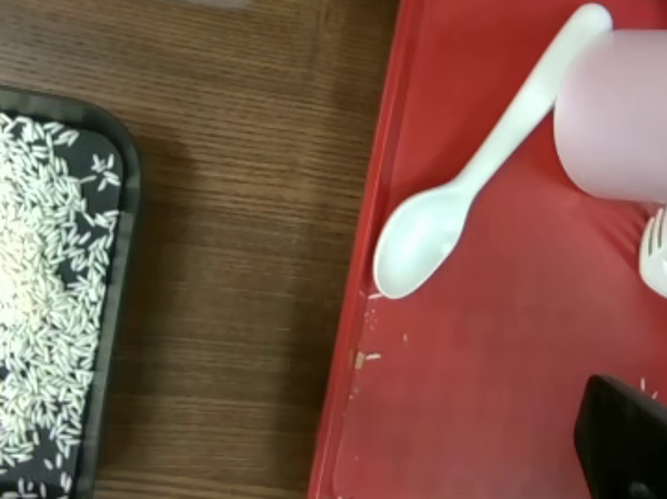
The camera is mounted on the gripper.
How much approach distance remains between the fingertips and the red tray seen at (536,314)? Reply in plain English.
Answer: Roughly 16 cm ahead of the tips.
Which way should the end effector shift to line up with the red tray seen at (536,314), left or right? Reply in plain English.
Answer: My answer: right.
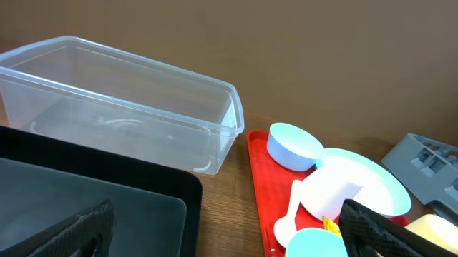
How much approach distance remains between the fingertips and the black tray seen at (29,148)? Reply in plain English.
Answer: Roughly 16 cm ahead of the tips.
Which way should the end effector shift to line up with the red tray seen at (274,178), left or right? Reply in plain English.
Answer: My answer: right.
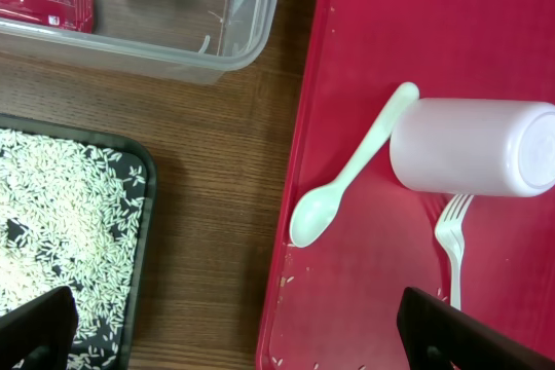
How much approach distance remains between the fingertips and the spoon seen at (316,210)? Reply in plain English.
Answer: Roughly 15 cm ahead of the tips.
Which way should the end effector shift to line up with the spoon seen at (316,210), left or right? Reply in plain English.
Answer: My answer: right.
